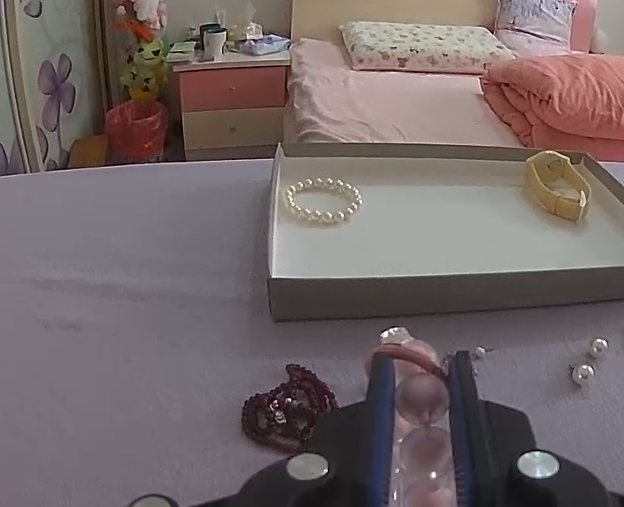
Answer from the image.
depth at pixel (297, 318): 32.8 cm
depth at pixel (7, 155): 135.5 cm
depth at pixel (202, 325): 32.8 cm
depth at pixel (488, 425): 8.3 cm
depth at pixel (183, 345): 31.3 cm
